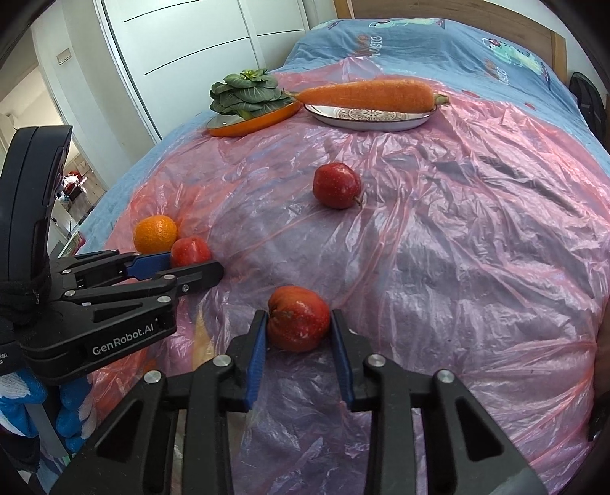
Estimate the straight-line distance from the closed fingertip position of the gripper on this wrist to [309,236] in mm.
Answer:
55

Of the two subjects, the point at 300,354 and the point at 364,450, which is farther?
the point at 300,354

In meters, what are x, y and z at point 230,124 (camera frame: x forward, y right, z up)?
(0.327, -0.109, 0.213)

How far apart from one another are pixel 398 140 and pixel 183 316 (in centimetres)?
24.3

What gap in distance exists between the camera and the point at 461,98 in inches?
9.67

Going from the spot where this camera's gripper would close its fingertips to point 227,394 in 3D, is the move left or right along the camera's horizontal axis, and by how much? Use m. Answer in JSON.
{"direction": "left", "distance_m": 0.024}

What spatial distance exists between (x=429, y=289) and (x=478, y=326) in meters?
0.036

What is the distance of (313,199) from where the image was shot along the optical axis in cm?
17.4

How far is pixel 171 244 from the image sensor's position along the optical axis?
192 millimetres

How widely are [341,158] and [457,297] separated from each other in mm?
153

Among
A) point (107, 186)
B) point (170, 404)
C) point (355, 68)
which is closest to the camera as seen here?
point (170, 404)

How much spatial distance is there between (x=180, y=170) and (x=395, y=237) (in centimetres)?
26.3

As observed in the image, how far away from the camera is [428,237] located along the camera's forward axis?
12.7 cm

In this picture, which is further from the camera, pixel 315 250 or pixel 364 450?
pixel 315 250

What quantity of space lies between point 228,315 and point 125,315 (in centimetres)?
6.6

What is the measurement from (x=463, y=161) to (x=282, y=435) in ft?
0.782

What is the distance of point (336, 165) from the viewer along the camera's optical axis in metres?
0.158

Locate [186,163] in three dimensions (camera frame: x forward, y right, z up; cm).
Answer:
(26.9, -14.7, 12.3)

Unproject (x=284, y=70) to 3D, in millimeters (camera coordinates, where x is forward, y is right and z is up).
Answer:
(639, -47, 654)

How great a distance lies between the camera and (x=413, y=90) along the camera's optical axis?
0.214 metres

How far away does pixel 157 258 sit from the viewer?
158mm

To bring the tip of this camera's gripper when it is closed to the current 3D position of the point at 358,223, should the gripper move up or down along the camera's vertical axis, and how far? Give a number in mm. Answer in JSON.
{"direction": "up", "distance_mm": 57}

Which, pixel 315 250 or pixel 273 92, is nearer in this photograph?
pixel 315 250

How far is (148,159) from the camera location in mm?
392

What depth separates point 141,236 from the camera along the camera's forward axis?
0.588 feet

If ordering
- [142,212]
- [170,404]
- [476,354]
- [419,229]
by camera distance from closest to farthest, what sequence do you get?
[170,404] → [476,354] → [419,229] → [142,212]

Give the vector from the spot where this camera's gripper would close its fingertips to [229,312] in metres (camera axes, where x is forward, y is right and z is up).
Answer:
(0.006, -0.043, 0.002)
